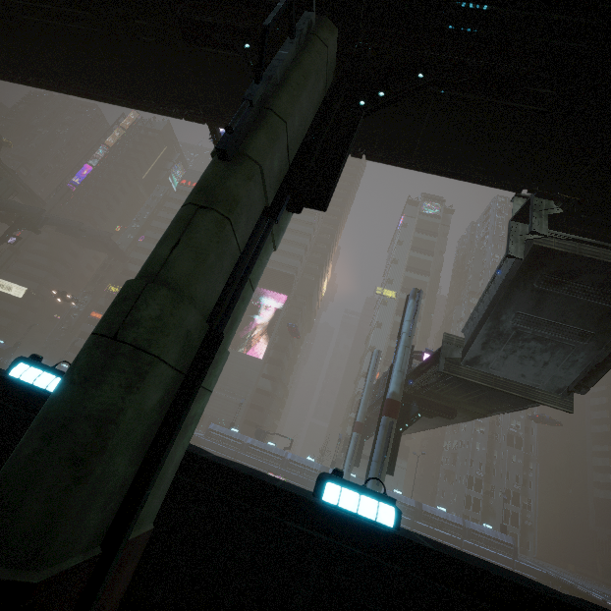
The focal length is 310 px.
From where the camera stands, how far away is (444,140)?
338 inches

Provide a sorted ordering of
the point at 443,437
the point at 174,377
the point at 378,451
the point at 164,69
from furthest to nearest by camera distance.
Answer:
1. the point at 443,437
2. the point at 378,451
3. the point at 164,69
4. the point at 174,377

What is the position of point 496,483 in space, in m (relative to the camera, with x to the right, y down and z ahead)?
(32.93, 30.76, 54.40)

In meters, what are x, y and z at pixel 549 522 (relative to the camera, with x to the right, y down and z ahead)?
(48.70, 43.25, 63.02)

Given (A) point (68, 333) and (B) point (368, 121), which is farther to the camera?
(A) point (68, 333)

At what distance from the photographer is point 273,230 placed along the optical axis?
5295mm

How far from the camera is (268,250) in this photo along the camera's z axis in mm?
5523

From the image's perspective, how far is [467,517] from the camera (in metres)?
51.2

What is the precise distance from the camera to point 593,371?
1285 cm

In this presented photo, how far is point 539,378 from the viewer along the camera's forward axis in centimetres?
1343

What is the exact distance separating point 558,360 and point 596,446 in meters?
74.2

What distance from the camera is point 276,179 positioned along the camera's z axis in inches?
186

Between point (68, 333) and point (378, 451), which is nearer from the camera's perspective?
point (378, 451)

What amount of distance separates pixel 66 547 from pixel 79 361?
151 centimetres

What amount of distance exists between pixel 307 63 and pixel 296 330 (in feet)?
161

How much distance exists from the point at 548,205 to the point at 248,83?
385 inches

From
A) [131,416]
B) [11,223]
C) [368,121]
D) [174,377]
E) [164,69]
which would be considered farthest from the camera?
[11,223]

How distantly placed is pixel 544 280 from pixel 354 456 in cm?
2476

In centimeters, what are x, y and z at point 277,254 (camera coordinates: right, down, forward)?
(-597, -1072, 6651)

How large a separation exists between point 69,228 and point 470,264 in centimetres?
8691

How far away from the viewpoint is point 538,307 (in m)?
12.0

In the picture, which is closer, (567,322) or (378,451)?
(567,322)

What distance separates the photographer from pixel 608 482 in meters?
58.3
